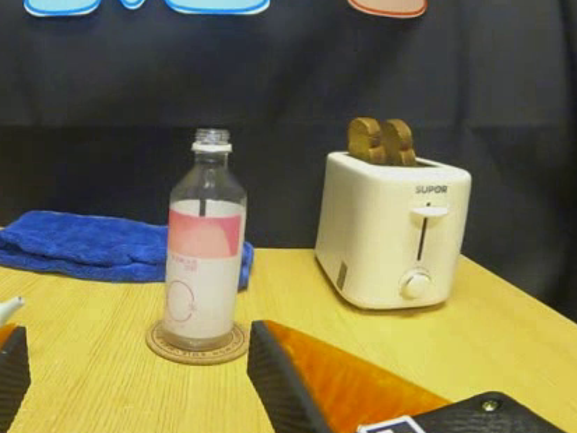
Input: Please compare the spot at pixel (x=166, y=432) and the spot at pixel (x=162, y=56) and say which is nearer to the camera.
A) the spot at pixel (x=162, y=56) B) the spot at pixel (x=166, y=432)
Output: B) the spot at pixel (x=166, y=432)
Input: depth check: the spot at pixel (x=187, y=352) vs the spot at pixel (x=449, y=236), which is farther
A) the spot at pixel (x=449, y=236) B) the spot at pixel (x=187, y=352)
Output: A) the spot at pixel (x=449, y=236)
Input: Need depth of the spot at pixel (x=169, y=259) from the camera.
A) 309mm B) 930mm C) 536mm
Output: A) 309mm
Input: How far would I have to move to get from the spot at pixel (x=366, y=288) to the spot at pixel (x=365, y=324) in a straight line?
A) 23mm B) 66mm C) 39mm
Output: C) 39mm
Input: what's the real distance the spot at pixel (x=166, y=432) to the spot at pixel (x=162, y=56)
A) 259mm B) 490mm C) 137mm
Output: B) 490mm
